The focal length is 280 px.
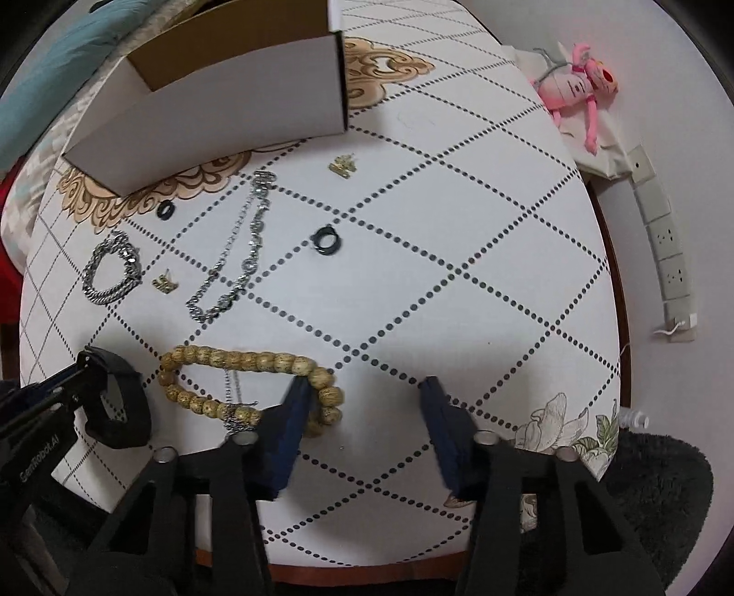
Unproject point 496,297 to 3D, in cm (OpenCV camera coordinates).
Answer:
(6.6, -0.7, 13.2)

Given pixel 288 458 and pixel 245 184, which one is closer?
pixel 288 458

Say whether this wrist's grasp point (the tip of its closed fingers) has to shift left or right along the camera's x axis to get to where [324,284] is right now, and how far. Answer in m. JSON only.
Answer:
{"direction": "left", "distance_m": 0.020}

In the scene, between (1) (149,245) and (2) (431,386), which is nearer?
(2) (431,386)

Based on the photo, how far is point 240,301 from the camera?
0.133 metres

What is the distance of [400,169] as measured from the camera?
141 millimetres

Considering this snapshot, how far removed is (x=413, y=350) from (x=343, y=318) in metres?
0.036

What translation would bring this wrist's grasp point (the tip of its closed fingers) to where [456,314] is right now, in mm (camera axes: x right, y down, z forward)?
(43, -35, 2)

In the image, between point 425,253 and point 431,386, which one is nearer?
point 431,386

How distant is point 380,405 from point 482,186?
13.0cm

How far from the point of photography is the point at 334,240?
13.4 centimetres

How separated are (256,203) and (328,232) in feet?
0.152

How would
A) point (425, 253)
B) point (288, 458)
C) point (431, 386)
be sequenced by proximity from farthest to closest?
point (425, 253)
point (431, 386)
point (288, 458)

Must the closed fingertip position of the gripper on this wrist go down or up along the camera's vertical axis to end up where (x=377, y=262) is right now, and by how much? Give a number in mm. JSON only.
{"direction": "up", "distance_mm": 60}

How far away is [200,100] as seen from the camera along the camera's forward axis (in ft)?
0.306

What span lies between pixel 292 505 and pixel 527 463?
0.381 feet

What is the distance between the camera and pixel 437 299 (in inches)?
5.20

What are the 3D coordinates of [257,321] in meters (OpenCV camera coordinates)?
(-0.052, 0.005, 0.131)

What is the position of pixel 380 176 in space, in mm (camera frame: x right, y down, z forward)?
(9, -73, 141)

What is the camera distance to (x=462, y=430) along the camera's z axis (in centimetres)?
8.2

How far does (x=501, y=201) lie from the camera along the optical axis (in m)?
0.139

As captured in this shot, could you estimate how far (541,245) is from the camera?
135 millimetres

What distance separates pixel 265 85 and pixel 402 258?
0.112m

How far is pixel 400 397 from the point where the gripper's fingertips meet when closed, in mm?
16

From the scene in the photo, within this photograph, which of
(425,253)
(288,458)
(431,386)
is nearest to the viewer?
(288,458)

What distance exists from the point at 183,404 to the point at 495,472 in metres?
0.144

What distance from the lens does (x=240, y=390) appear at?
12.7cm
